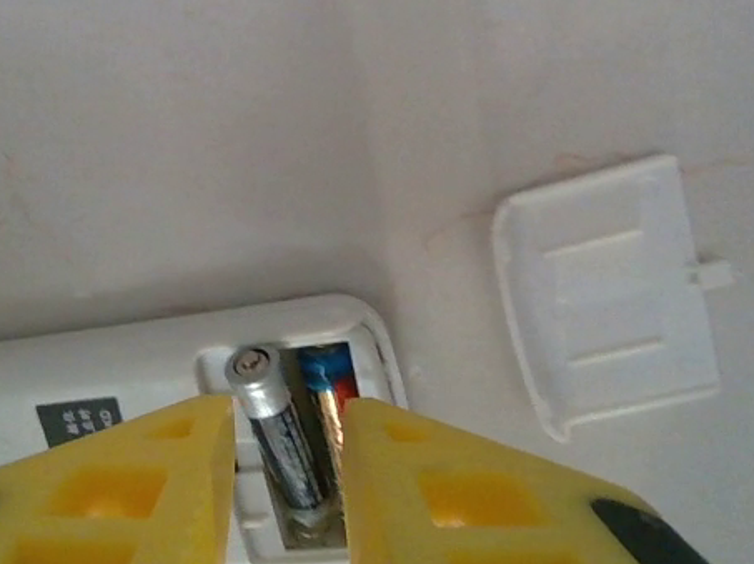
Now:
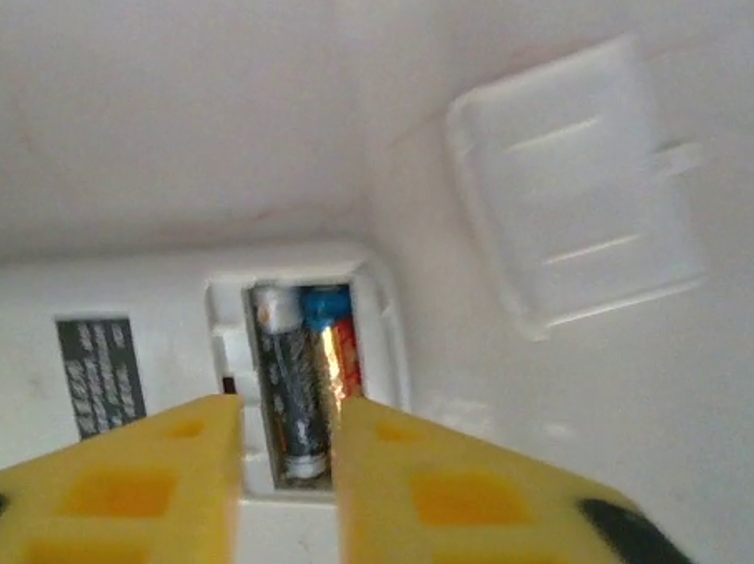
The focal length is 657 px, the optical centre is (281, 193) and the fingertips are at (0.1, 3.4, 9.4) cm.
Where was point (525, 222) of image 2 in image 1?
[558, 324]
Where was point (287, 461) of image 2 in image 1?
[291, 512]
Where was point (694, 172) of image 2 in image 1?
[727, 287]
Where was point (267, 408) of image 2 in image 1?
[268, 468]
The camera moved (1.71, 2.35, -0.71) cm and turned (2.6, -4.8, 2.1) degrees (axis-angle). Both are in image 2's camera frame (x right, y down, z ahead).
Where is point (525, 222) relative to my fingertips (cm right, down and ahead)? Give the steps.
Match in image 1: (558, 324)
Lens distortion: small
Corrected for the turn = (558, 324) rotated by (-2.6, 4.8, -2.1) degrees = (634, 350)
Disparity in y = 350 - 222 = 128 px
Pixels from centre = 350 - 193 = 157 px
Depth = (focal length * move down - pixels from centre * move ahead) / disparity = (657 * 2.35 - 157 * (-0.71)) / 128 = (1543.95 - (-111.47)) / 128 = 1655.42 / 128 = 12.9 cm
Right of the camera = (x - centre x) * depth / focal length = (525 - 281) * 12.9 / 657 = 4.8 cm
Down from the camera = (y - centre y) * depth / focal length = (222 - 193) * 12.9 / 657 = 0.6 cm
From the fingertips = (right, down, depth) - fingertips = (4.8, 0.6, 12.9) - (0.1, 3.4, 9.4) = (4.7, -2.8, 3.5) cm
Would closing now pinch that exact spot? no
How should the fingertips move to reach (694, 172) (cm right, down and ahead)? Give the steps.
Match in image 1: (727, 287)
Lens distortion: small
Corrected for the turn = (727, 287) rotated by (-2.6, 4.8, -2.1) degrees = (820, 306)
Disparity in y = 306 - 172 = 134 px
Pixels from centre = 306 - 193 = 113 px
Depth = (focal length * move down - pixels from centre * move ahead) / disparity = (657 * 2.35 - 113 * (-0.71)) / 134 = (1543.95 - (-80.23)) / 134 = 1624.18 / 134 = 12.1 cm
Right of the camera = (x - centre x) * depth / focal length = (694 - 281) * 12.1 / 657 = 7.6 cm
Down from the camera = (y - centre y) * depth / focal length = (172 - 193) * 12.1 / 657 = -0.4 cm
From the fingertips = (right, down, depth) - fingertips = (7.6, -0.4, 12.1) - (0.1, 3.4, 9.4) = (7.5, -3.8, 2.7) cm
Would closing now pinch that exact spot? no
